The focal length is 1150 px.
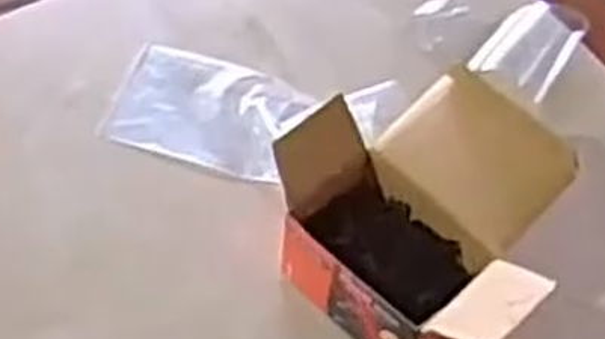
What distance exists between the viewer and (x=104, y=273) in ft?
2.809

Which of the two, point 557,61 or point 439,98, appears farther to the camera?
point 557,61

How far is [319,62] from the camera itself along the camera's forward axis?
983 mm

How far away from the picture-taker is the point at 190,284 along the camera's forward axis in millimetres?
851

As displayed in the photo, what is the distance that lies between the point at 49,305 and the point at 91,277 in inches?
1.47

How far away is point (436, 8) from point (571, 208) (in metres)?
0.238

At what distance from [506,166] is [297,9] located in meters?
0.316

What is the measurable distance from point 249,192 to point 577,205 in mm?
244

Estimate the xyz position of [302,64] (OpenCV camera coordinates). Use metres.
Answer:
(0.000, -0.091, 0.983)

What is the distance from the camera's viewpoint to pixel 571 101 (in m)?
0.950

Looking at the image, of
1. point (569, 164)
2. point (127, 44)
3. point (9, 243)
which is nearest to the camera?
point (569, 164)

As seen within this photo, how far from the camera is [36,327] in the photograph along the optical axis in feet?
2.714

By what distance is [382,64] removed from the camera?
3.219 feet

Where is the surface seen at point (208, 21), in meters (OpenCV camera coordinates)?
(-0.083, -0.131, 1.007)

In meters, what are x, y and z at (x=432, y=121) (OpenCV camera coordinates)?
(0.090, -0.034, 0.807)

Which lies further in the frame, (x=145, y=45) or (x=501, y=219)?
(x=145, y=45)

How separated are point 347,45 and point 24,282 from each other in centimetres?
34.6

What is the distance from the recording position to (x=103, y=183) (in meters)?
0.890

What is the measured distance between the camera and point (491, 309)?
2.426 ft

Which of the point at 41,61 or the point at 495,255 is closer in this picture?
the point at 495,255

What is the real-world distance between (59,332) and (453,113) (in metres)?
0.323

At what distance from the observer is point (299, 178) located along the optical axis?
787mm

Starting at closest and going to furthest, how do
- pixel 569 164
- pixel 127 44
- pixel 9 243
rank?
pixel 569 164
pixel 9 243
pixel 127 44
